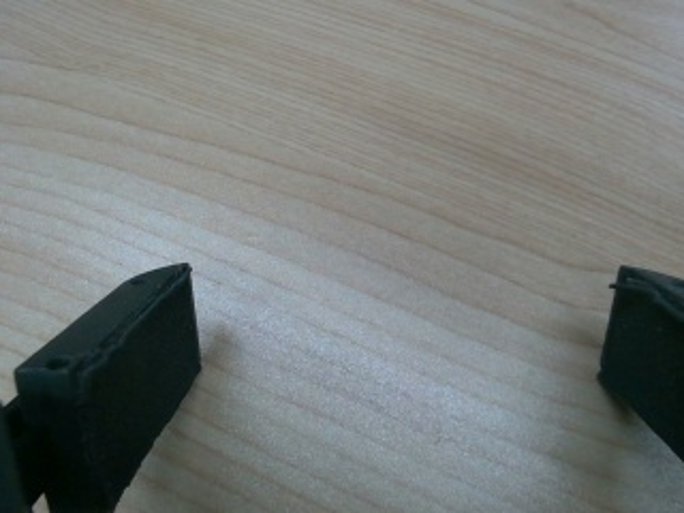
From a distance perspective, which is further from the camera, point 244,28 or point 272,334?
point 244,28

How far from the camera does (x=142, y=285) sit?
0.246ft

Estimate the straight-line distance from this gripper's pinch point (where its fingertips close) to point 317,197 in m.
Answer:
0.029

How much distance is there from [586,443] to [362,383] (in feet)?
0.149

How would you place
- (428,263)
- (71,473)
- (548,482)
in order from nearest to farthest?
(71,473), (548,482), (428,263)

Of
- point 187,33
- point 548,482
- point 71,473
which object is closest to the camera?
point 71,473

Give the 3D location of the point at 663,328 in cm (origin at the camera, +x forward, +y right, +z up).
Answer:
(6.7, 4.8, -1.1)

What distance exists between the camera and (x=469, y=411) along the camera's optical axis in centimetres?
9.3

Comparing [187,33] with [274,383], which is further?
[187,33]

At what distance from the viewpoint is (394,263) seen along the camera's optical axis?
0.109m

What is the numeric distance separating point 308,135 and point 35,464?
0.096m

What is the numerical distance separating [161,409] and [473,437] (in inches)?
2.28

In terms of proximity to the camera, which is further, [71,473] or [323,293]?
[323,293]

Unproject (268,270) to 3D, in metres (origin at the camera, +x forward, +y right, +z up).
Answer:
(0.109, -0.017, -0.003)

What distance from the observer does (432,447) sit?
0.295 feet

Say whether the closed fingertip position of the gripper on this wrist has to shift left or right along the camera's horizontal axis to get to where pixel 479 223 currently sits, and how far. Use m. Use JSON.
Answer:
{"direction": "right", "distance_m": 0.021}

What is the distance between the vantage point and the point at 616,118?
127 millimetres

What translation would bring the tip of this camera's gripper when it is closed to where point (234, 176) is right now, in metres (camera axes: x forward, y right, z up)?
(0.010, -0.041, 0.027)

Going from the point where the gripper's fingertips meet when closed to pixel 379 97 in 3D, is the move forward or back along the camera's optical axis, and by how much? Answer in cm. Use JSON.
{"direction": "forward", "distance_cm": 2.1}

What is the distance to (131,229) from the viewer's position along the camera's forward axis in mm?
115

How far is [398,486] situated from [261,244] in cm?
6.0

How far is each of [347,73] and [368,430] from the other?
10.0 centimetres

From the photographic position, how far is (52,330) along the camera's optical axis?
0.341ft

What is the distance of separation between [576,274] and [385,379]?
51 millimetres

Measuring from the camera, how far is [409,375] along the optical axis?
9.7 centimetres

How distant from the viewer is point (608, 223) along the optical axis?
0.111 m

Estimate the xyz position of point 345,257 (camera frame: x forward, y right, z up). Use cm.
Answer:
(11.0, 0.1, 0.0)
